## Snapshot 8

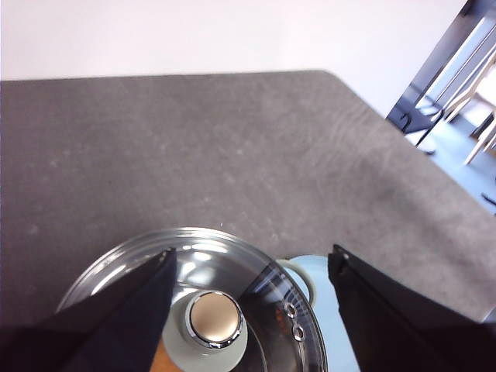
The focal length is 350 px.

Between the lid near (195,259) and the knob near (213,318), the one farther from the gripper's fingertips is the lid.
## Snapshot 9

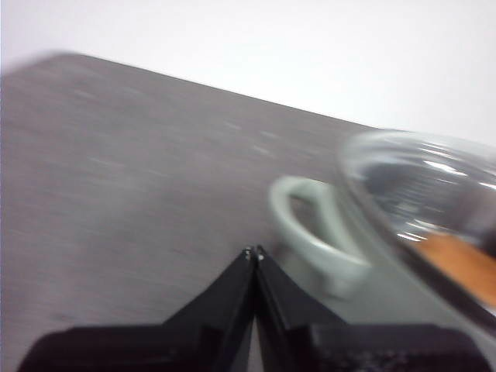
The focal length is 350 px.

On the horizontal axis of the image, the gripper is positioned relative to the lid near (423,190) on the left.
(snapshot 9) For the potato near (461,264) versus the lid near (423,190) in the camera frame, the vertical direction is down.
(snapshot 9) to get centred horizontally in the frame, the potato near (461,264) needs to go left.
